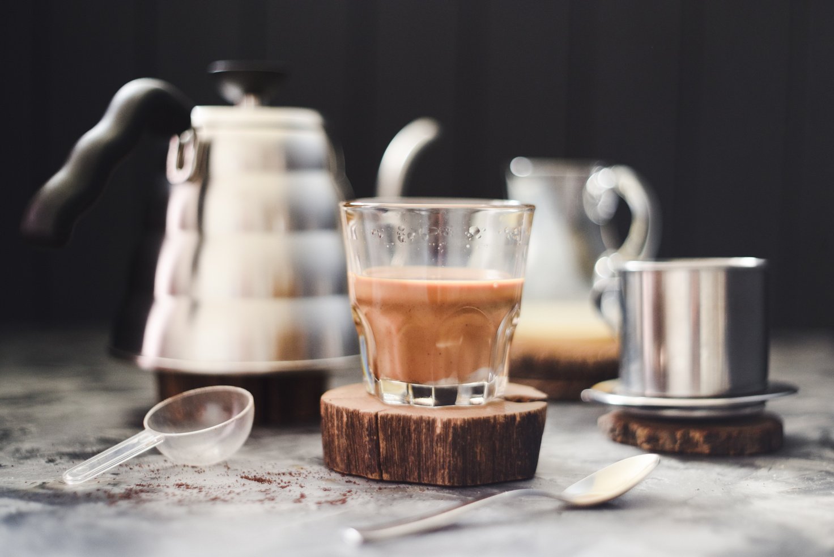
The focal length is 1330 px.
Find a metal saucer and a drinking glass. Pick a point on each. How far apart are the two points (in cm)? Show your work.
Metal saucer: at (686, 404), depth: about 59.1 cm
Drinking glass: at (434, 294), depth: about 55.6 cm
Gap across the image: about 12.3 cm
Depth gap = 59.1 - 55.6 = 3.5 cm
Straight-line distance = sqrt(gap across the image^2 + depth gap^2) = sqrt(12.3^2 + 3.5^2) = 12.8 cm
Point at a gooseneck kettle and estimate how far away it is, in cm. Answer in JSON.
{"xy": [222, 228], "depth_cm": 65.2}
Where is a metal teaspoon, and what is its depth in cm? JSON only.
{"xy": [572, 497], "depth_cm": 51.7}
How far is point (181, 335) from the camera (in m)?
0.641
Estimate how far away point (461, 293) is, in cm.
55.7
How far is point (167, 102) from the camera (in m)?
0.637
